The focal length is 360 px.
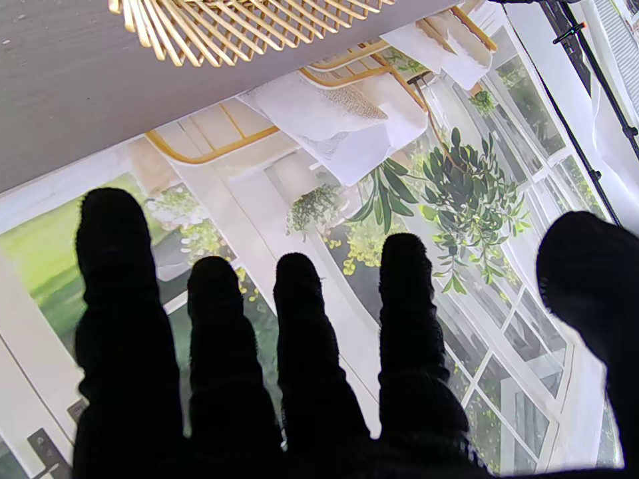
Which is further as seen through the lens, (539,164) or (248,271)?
(539,164)

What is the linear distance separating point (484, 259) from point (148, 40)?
0.732m

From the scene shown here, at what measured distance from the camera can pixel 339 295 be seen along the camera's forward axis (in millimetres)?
571

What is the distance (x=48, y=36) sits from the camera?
239mm

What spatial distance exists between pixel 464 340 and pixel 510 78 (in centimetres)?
81.1

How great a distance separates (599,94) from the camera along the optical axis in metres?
1.488

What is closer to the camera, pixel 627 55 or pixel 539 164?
pixel 539 164

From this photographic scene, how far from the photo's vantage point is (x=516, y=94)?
1057 millimetres

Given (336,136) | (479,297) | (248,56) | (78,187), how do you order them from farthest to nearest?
(479,297), (336,136), (78,187), (248,56)

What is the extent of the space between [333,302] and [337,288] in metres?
0.024

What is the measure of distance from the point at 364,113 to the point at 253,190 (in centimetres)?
27.1

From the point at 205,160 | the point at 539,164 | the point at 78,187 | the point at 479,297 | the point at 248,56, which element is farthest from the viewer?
the point at 539,164

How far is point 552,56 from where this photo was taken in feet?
4.503

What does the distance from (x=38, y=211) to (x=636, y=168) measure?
1942mm

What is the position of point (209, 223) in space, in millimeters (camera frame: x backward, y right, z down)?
(-496, -152, -22)

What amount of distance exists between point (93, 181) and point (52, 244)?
0.301 feet

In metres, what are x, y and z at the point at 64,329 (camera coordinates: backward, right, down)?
(-0.396, -0.288, 0.102)

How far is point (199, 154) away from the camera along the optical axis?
20.19 inches

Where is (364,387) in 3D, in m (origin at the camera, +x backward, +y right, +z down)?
(-0.546, 0.066, 0.220)

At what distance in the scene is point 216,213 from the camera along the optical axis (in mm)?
503

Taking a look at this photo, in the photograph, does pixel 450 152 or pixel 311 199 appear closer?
pixel 311 199

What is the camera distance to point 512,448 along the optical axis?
2.137ft

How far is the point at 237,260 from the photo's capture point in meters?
0.501
